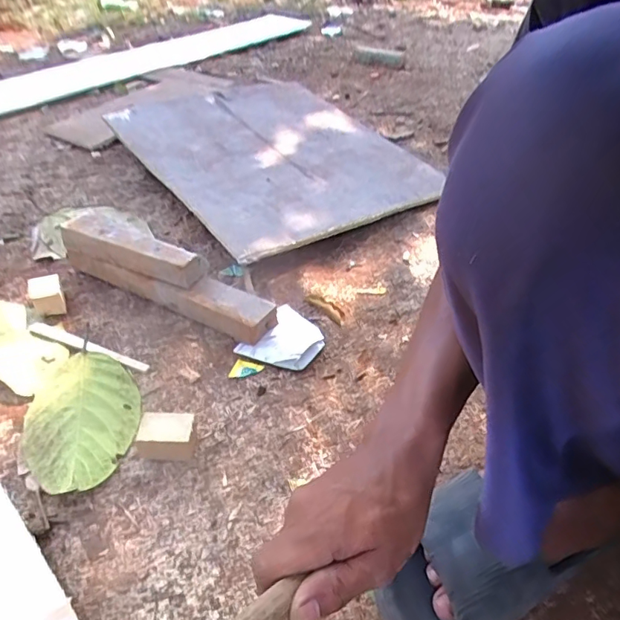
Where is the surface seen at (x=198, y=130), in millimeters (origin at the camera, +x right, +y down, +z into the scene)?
(-234, -378, 1052)

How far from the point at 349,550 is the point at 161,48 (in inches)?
65.64

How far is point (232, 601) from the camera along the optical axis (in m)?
0.439

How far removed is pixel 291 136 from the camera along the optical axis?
1.067m

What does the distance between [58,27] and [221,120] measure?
1.242 m

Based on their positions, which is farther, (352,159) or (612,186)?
(352,159)

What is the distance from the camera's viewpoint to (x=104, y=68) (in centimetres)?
143.0

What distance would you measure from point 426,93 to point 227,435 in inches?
46.67

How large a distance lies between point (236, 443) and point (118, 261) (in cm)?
32.4

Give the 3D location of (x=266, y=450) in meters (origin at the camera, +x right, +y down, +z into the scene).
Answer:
(-0.048, 0.154, 0.546)

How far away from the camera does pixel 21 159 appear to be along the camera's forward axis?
1057mm

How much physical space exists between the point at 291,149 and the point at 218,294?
466 mm

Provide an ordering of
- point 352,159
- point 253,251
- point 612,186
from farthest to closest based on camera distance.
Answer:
point 352,159 → point 253,251 → point 612,186

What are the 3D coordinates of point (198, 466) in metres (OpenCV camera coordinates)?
(-0.119, 0.166, 0.530)

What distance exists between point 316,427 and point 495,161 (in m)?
0.431

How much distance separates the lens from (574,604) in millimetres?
439

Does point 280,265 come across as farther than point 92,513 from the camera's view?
Yes

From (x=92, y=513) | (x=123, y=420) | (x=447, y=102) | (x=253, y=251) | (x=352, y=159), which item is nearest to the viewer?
(x=92, y=513)

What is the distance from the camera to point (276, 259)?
30.49 inches

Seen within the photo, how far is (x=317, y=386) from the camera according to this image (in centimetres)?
61.6

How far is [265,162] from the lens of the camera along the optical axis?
0.974 meters

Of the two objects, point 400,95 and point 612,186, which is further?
point 400,95

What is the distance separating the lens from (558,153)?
175mm
